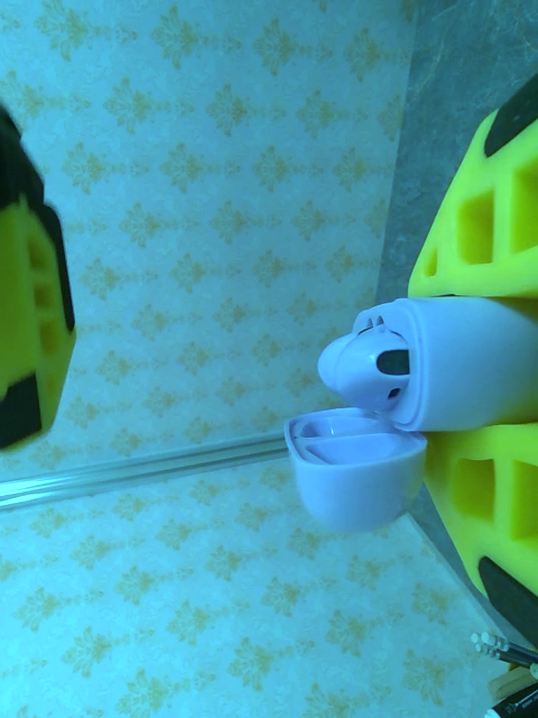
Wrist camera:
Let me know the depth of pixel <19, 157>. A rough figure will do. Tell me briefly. 12 cm.
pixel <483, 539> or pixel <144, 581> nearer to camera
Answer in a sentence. Pretty sure it's pixel <483, 539>.
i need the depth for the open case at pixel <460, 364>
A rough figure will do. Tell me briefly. Roughly 6 cm from the viewpoint.
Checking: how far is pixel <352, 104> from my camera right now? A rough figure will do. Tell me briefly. About 61 cm from the camera.
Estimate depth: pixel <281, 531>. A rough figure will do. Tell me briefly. Around 68 cm.
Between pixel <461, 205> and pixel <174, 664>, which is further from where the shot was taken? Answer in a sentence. The farther one is pixel <174, 664>.
